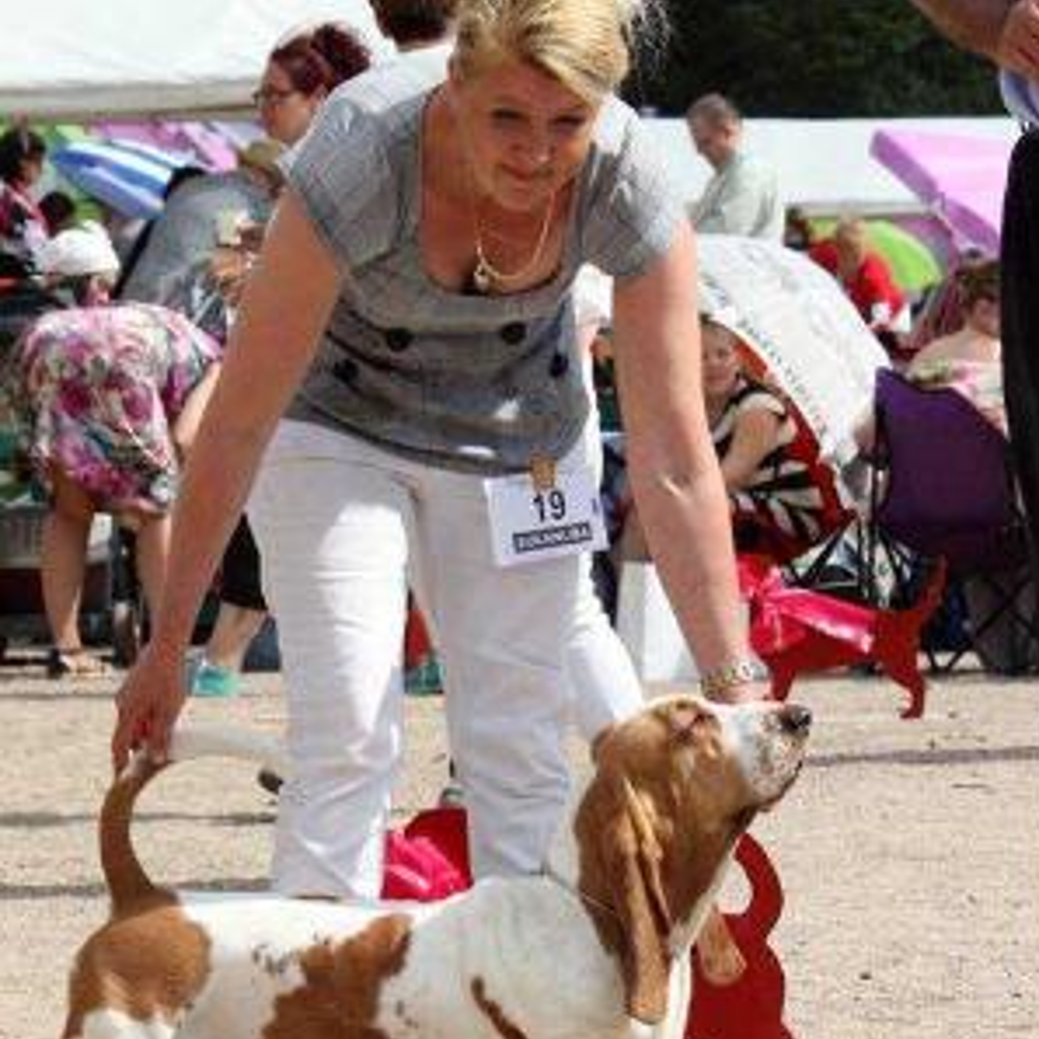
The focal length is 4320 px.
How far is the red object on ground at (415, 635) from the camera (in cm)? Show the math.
Edge pixels: (413, 601), (412, 669)
True size ≈ 17.4 cm
Apparent size = √((413 - 412)² + (669 - 601)²) = 68 px
Distance = focal length × true size / apparent size = 4320 × 17.4 / 68 = 1105.4 cm
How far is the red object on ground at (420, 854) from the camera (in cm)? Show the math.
Edge pixels: (425, 809), (425, 902)
True size ≈ 12.2 cm
Apparent size = 902 - 809 = 93 px
Distance = focal length × true size / apparent size = 4320 × 12.2 / 93 = 566.7 cm
